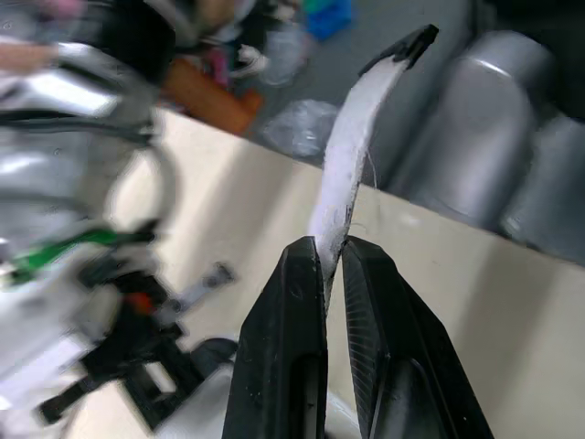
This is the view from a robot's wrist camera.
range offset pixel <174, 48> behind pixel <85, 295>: 6.8 cm
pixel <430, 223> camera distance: 17.9 cm
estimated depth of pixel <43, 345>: 11.4 cm
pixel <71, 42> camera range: 16.4 cm
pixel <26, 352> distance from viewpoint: 11.2 cm
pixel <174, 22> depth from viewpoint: 18.7 cm
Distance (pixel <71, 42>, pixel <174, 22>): 5.1 cm
